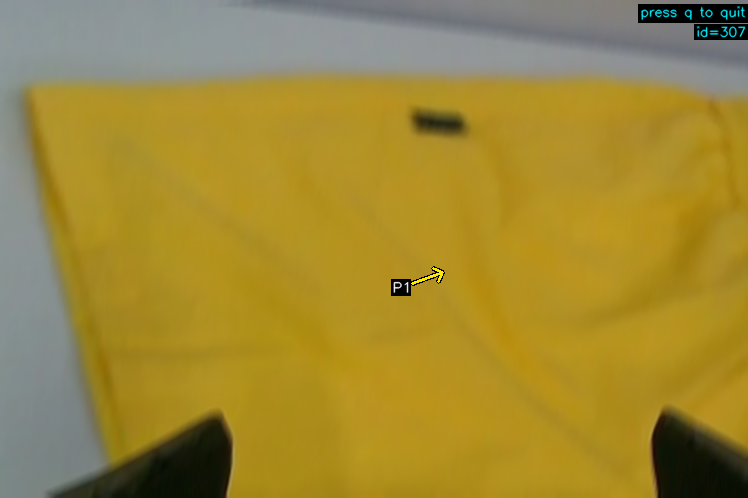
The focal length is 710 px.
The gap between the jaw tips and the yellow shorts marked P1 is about 28.6 centimeters.
